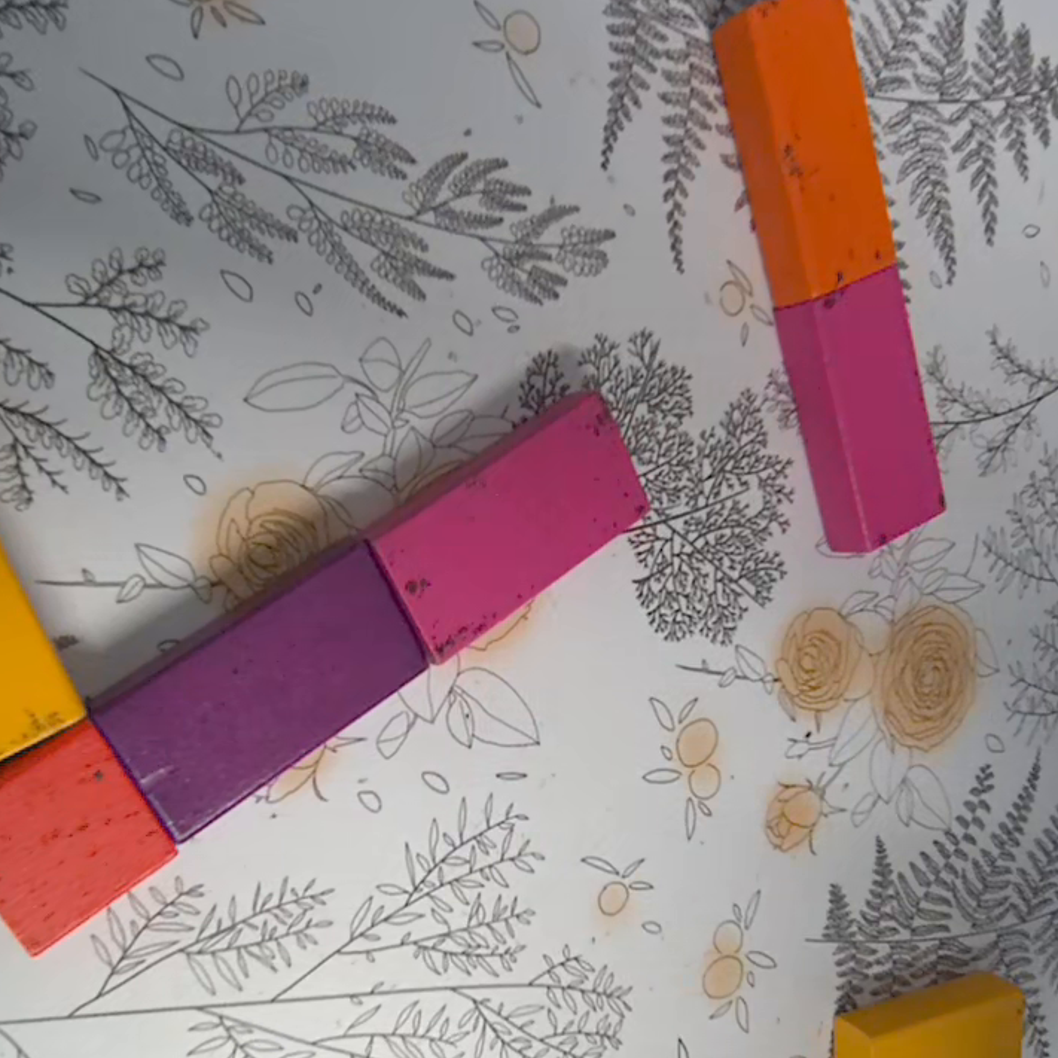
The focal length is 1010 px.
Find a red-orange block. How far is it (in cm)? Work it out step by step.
Pixel: (51, 837)
Edges: (5, 764), (106, 907)
Size in pixels = sqrt((106 - 5)^2 + (907 - 764)^2) = 175 px
Real size: about 3.0 cm
Depth = focal length * real size / size in pixels = 1010 * 3.0 / 175 = 17.3 cm
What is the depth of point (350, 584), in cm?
19.8
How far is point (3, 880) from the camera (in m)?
0.18
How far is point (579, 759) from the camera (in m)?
0.24
